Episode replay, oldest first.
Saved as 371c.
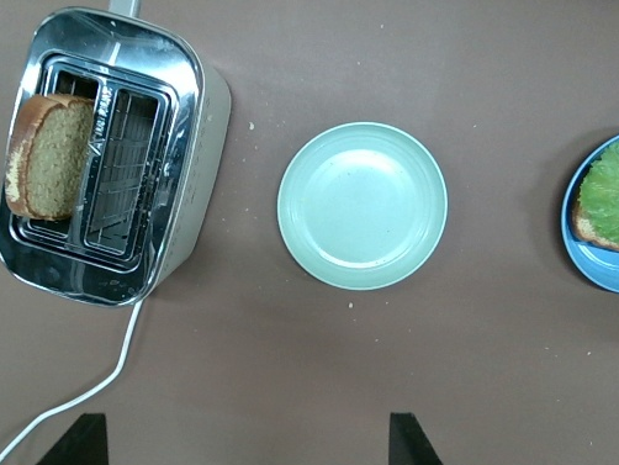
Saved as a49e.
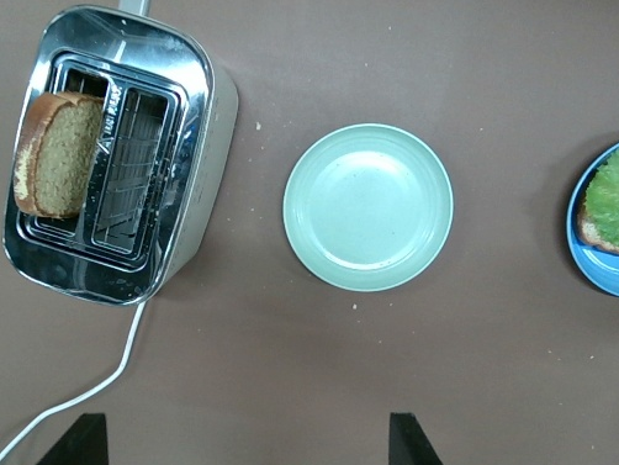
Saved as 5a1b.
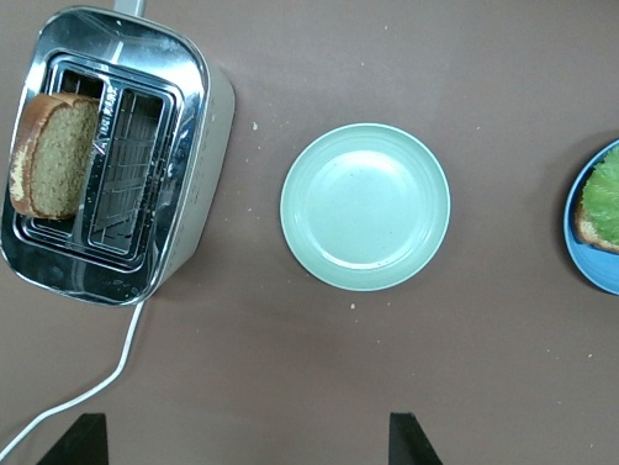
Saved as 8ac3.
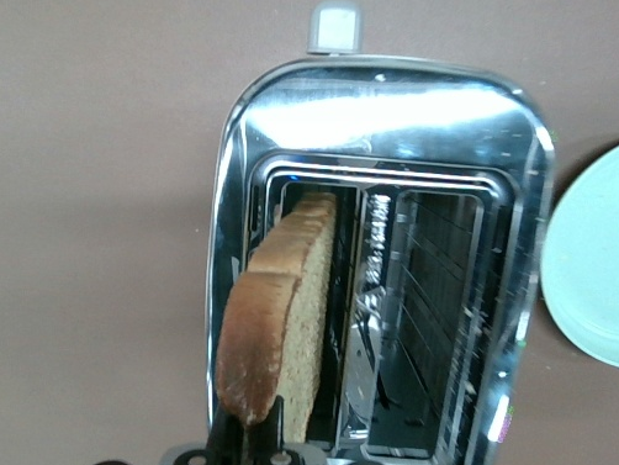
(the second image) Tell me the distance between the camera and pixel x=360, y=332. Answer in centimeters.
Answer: 61.8 cm
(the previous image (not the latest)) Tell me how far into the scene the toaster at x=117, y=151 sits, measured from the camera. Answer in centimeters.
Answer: 41.1 cm
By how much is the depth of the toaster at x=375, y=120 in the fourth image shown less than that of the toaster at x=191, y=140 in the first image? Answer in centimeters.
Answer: 19.4 cm
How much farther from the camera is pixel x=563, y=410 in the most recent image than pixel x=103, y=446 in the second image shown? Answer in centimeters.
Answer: 29.9 cm
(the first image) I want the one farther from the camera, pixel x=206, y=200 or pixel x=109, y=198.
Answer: pixel x=206, y=200
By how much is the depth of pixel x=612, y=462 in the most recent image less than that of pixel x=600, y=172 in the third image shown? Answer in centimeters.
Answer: 10.8 cm
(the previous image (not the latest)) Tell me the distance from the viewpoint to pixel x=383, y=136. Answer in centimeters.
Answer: 56.2 cm
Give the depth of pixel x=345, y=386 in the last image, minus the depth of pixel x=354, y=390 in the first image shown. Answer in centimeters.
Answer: -39.2 cm
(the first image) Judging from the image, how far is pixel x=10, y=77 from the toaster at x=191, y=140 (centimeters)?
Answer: 32.3 cm
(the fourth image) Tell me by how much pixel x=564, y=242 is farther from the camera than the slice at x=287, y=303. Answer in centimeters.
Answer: 25.1 cm
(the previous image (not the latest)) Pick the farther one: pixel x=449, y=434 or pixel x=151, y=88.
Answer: pixel x=449, y=434
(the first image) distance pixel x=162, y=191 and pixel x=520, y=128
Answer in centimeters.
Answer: 42.4 cm
